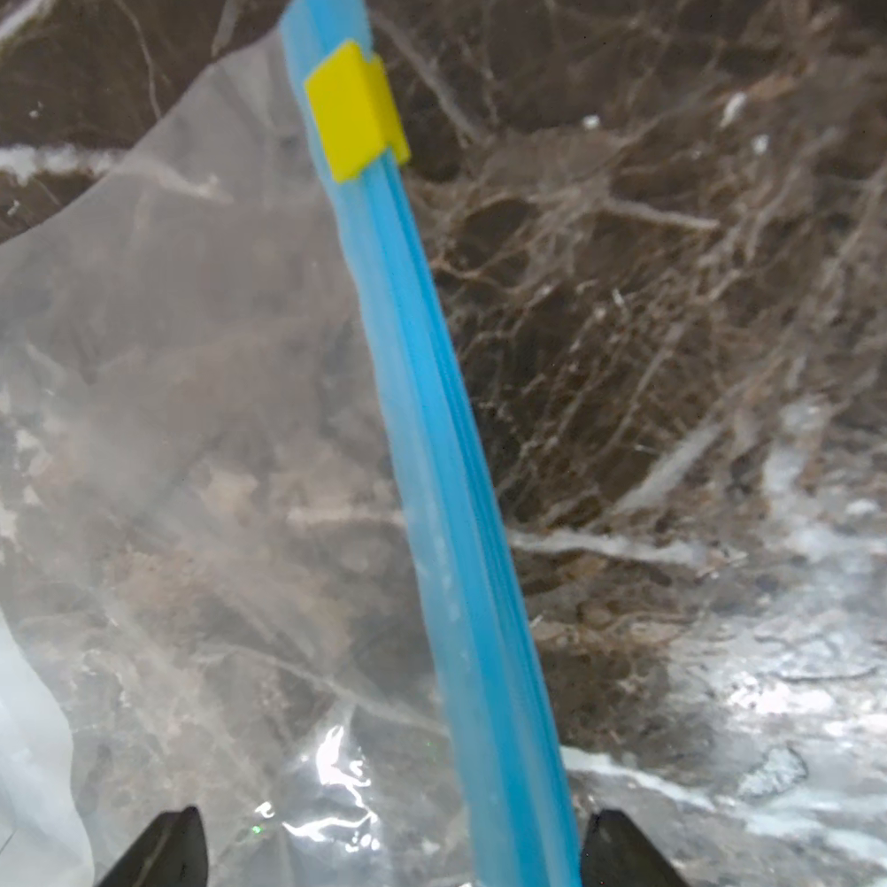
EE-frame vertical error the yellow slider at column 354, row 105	3.9 inches up
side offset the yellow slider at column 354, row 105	0.2 inches to the left
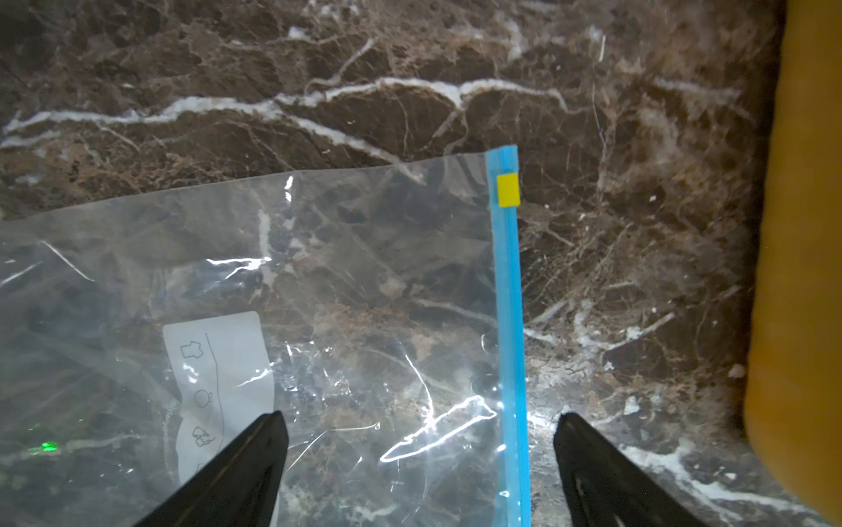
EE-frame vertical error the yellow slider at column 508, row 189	2.2 inches up
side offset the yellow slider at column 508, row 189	1.6 inches to the right
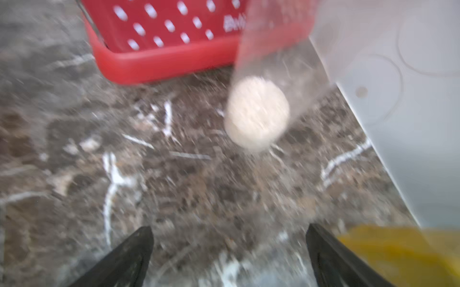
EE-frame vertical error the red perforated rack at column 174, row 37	4.0 inches up
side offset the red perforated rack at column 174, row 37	2.0 inches to the left
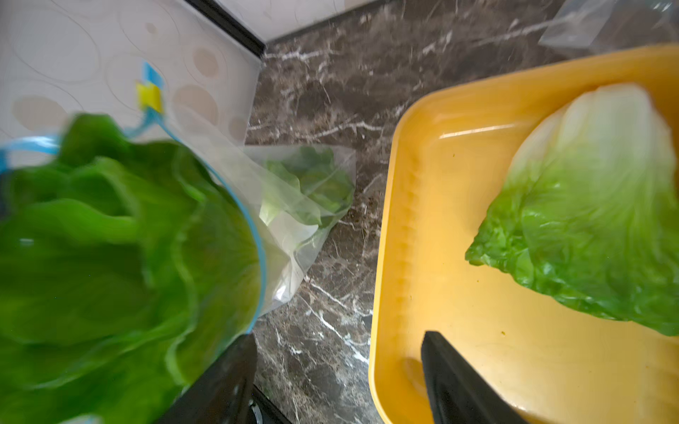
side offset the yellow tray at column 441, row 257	5.1 inches to the right
